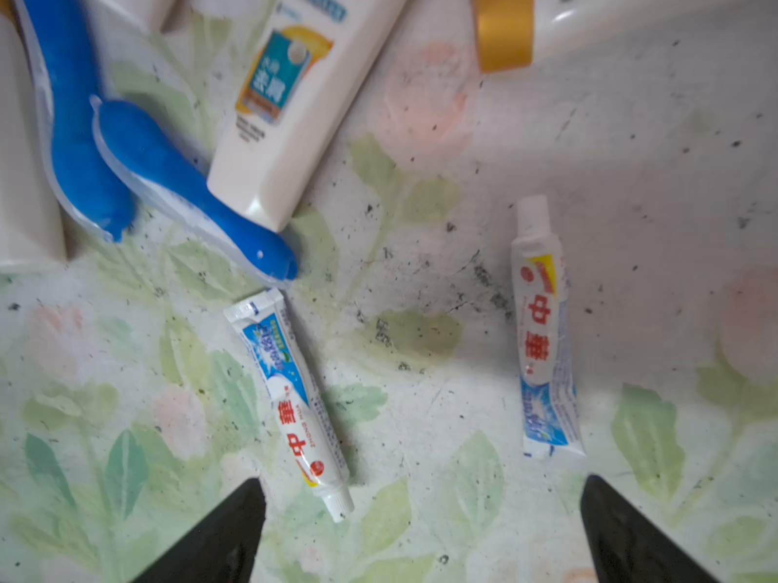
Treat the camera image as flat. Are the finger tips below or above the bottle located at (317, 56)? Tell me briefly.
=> In the camera image, the finger tips are below the bottle located at (317, 56).
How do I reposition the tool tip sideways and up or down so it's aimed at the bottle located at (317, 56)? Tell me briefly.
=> Shift 4 cm left and 11 cm up.
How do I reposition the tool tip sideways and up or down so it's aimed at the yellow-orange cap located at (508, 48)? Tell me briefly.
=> Shift 3 cm right and 11 cm up.
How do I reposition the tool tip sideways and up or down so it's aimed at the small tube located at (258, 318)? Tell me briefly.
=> Shift 8 cm left and 1 cm up.
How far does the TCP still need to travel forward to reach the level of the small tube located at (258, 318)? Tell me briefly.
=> Still 7 cm.
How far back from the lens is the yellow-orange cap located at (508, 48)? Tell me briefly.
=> Around 11 cm.
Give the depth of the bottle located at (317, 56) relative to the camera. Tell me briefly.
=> Close to 11 cm.
